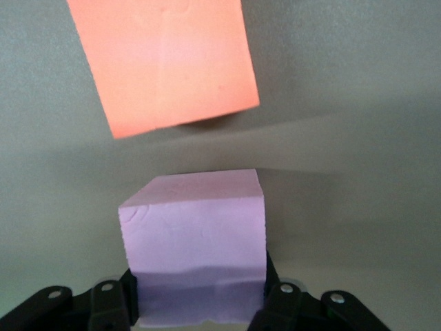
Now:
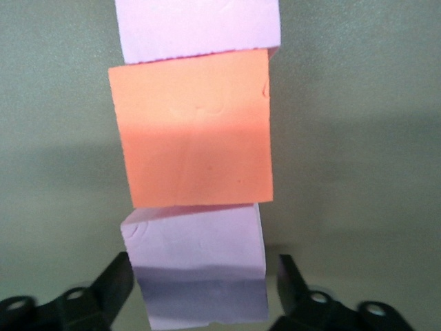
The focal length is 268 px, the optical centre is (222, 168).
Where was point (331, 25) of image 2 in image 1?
out of view
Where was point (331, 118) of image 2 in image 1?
[325, 39]
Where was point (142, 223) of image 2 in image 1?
moved
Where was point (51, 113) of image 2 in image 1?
[28, 56]
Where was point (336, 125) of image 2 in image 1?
[331, 47]
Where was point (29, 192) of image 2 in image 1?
[13, 146]
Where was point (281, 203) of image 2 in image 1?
[276, 139]
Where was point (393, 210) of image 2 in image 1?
[398, 140]
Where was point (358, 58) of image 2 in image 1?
out of view
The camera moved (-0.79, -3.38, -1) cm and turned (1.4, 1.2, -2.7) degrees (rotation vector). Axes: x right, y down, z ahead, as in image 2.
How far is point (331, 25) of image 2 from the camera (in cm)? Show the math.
Match in image 1: out of view, so can't triangulate
Depth ≈ 14.1 cm
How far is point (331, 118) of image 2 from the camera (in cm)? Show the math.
Match in image 1: (325, 39)
Lens distortion: small
Without the rotation = (325, 39) rotated by (-1.4, -1.2, 2.7) degrees = (323, 53)
Disparity in y = 53 − 118 = -65 px
Pixels from centre = 53 − 168 = -115 px
Depth = (focal length × move down − pixels from centre × move ahead) ÷ disparity = (268 × (-3.38) − (-115) × (-1)) ÷ (-65) = (-905.84 − 115) ÷ (-65) = -1020.84 ÷ (-65) = 15.7 cm
